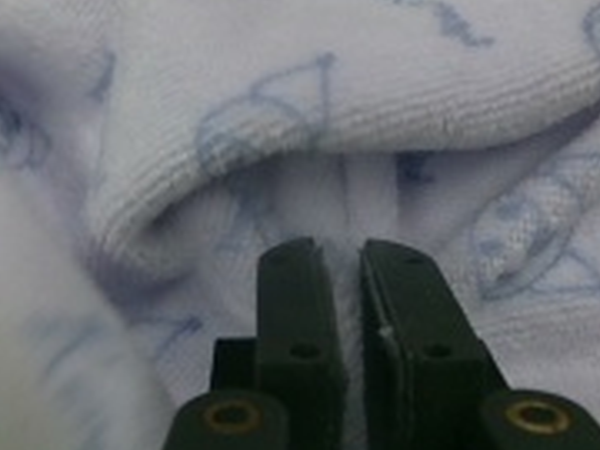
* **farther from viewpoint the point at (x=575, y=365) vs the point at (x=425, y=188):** The point at (x=425, y=188)
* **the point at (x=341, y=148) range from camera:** 124 millimetres
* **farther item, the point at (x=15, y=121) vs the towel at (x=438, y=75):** The point at (x=15, y=121)
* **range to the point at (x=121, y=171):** 128 millimetres
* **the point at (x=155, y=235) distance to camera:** 128 millimetres
